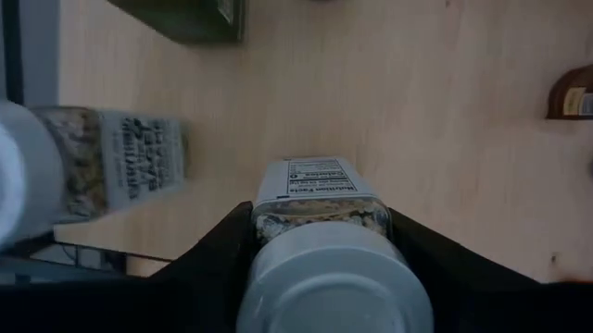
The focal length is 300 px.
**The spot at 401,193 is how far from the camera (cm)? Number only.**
32.1

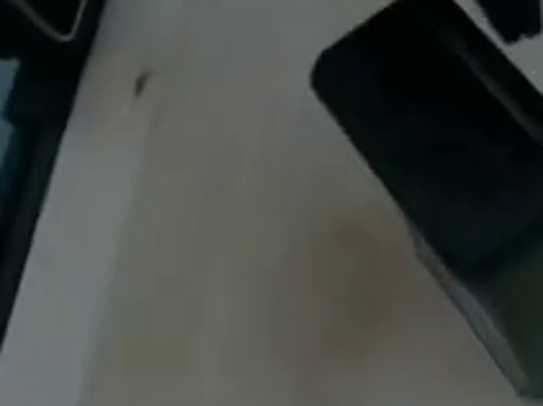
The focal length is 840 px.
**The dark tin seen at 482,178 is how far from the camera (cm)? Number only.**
13.9

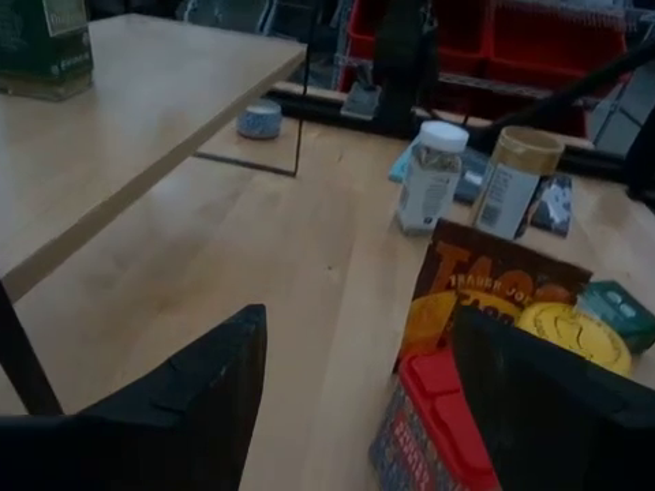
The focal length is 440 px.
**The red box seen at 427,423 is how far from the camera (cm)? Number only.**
19.0

